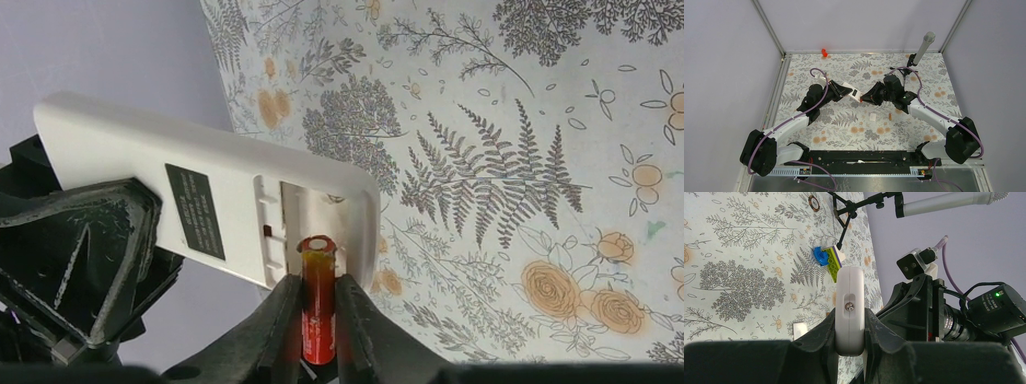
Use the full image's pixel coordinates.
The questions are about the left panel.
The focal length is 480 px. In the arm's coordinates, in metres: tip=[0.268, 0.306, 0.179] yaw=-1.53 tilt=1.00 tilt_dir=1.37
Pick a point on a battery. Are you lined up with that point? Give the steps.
Battery: at (317, 321)
Going straight down, the gripper lands at: (625, 136)
Gap right in the picture ≈ 0.009 m (measured in the arm's xy plane; from this camera angle, the point appears left of the landing spot)
Gap up in the picture ≈ -0.006 m
Picture right, in the arm's axes = (cos(yaw), sin(yaw)) = (cos(-1.53), sin(-1.53)) = (0.041, -0.999)
Picture up, in the arm's axes = (-sin(yaw), cos(yaw)) = (0.999, 0.041)
Move = gap right · picture right + gap up · picture up = 0.009 · (0.041, -0.999) + (-0.006) · (0.999, 0.041) = (-0.006, -0.009) m
Target = tip + move = (0.268, 0.306) + (-0.006, -0.009) = (0.262, 0.297) m
Distance to move = √((-0.006)² + (-0.009)²) = 0.011 m
Lined up (within 0.02 m)? 0.011 < 0.02, so yes
